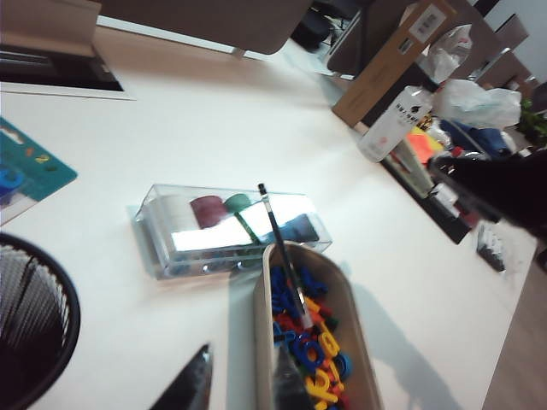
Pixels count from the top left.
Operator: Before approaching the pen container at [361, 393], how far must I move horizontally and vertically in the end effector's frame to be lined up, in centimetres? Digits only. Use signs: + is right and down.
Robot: [7.9, 23.0]
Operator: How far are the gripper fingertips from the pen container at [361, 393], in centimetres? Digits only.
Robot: 28.9
